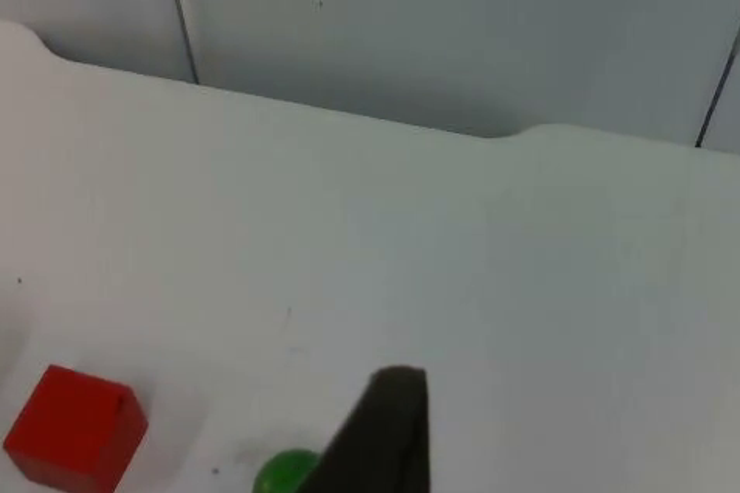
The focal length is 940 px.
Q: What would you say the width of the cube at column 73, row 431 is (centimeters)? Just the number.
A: 6.4
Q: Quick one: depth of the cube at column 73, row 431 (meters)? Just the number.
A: 0.498
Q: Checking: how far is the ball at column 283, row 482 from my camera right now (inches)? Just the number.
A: 19.7
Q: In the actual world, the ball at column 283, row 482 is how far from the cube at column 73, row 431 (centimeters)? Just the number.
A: 11.2
